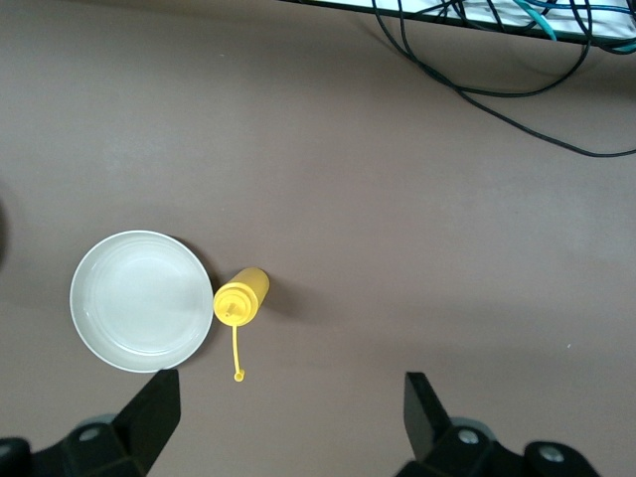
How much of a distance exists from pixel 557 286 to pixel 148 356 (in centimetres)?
59.1

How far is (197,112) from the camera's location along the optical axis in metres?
0.534

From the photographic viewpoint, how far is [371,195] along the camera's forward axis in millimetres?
539

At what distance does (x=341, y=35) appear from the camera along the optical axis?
0.528 meters

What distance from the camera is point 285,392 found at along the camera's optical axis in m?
0.556

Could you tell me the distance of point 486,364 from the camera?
1.812ft

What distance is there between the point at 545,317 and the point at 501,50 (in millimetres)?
382

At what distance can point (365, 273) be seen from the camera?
545 mm

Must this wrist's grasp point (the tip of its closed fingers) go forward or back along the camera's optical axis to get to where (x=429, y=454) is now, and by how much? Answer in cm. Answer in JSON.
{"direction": "back", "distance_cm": 6.6}

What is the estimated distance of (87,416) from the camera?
1.834ft

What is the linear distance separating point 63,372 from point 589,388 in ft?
2.518

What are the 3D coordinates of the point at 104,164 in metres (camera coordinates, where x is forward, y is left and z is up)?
(0.538, 0.304, 0.107)

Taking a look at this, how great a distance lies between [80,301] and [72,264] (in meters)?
0.058

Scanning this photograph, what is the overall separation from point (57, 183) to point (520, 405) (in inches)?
29.08

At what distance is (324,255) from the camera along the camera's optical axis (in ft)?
1.784

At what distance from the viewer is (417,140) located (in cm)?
53.5

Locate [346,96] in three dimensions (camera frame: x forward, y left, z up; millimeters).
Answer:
(532, -36, 199)

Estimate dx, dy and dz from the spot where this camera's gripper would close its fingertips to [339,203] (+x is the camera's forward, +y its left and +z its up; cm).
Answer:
(37.6, -3.7, 11.2)

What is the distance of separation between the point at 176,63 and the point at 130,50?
6.6 cm

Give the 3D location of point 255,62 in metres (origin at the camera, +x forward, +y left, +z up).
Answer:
(0.530, 0.090, 0.247)

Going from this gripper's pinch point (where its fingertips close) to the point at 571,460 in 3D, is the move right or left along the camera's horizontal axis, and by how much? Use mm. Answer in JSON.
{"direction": "right", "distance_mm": 72}

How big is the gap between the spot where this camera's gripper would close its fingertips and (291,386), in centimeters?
42.1
